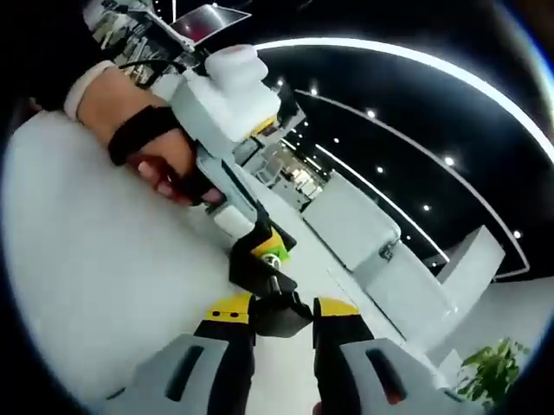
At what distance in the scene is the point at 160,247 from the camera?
100 mm

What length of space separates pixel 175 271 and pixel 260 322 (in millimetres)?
62

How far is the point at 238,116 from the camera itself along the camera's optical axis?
10.8 cm

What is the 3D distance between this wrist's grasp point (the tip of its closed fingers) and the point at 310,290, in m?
0.14

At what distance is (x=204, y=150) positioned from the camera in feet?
0.38

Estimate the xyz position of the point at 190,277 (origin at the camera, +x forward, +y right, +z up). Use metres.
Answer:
(0.104, -0.063, -0.046)

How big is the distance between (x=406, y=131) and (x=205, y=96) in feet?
11.21

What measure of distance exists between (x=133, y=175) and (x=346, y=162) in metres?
5.07

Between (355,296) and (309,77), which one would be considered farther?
(309,77)

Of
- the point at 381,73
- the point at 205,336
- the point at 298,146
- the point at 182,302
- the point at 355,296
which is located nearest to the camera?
the point at 205,336

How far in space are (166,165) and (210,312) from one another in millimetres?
117

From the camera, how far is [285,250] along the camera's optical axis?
0.580 feet

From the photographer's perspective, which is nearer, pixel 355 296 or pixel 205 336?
pixel 205 336

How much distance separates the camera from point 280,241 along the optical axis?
0.17 m

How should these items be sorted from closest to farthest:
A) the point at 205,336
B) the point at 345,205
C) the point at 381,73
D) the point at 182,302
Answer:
the point at 205,336, the point at 182,302, the point at 345,205, the point at 381,73

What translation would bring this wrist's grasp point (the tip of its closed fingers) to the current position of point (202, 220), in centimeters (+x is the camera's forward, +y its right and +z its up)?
(4.5, -9.4, 4.3)

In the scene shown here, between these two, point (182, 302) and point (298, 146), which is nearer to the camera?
point (182, 302)

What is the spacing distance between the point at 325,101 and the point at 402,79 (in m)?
2.21

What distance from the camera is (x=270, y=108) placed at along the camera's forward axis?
4.52 inches

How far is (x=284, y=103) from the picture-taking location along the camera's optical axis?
1748mm

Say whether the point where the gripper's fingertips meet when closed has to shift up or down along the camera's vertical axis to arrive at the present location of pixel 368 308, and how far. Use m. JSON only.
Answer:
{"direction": "down", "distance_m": 0.244}

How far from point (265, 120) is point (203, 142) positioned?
1.82 inches

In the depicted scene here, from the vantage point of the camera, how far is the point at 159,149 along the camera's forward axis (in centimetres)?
10.3

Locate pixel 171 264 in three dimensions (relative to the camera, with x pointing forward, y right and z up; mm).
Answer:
(99, -74, -36)

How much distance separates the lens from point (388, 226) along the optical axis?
0.64m

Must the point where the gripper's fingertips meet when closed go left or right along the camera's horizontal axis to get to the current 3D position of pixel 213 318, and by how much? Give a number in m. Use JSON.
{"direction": "left", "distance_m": 0.045}

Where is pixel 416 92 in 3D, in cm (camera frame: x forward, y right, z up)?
(163.0, 183.2, 161.6)
